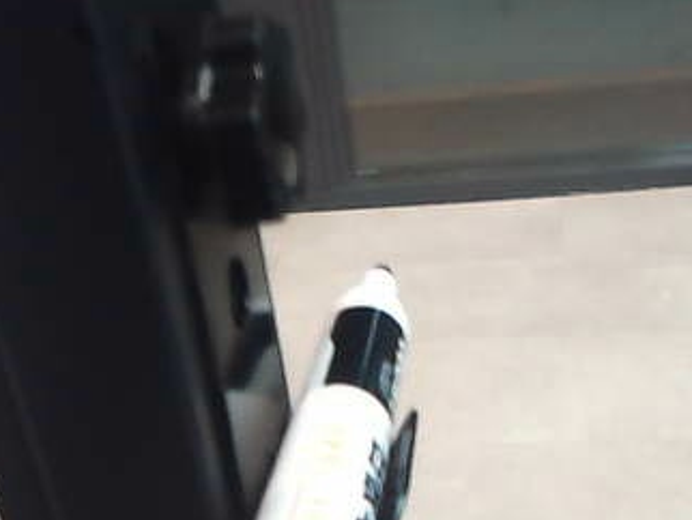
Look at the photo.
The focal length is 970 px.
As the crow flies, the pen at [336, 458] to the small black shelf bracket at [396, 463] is 0.4 inches.
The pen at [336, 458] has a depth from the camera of 4.8 inches.
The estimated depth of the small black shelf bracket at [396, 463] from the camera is 5.0 inches.
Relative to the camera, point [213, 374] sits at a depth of 4.2 inches.
